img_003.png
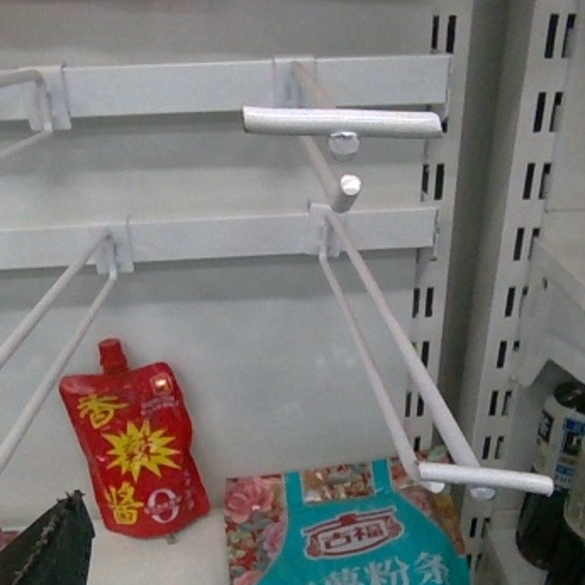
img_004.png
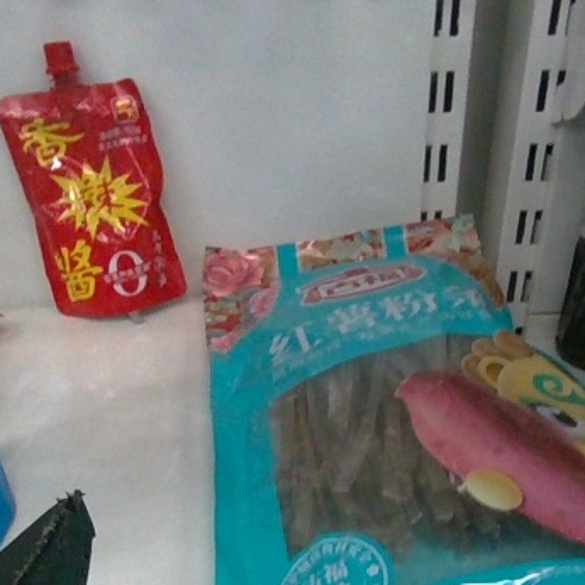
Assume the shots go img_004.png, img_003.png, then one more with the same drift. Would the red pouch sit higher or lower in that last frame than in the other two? lower
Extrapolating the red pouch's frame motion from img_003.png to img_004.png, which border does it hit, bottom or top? top
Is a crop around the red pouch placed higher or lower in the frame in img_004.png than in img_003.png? higher
